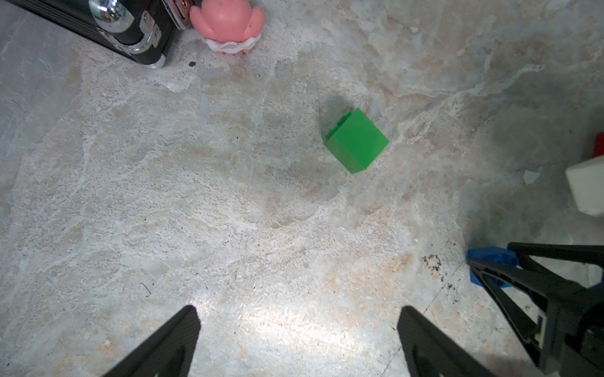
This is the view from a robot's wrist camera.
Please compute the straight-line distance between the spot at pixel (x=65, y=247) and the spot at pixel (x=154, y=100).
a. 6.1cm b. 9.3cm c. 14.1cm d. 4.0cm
c.
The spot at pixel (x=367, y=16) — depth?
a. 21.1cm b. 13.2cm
a.
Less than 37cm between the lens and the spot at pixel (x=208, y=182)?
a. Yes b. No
a.
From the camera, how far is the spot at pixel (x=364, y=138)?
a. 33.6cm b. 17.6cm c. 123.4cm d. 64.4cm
b.
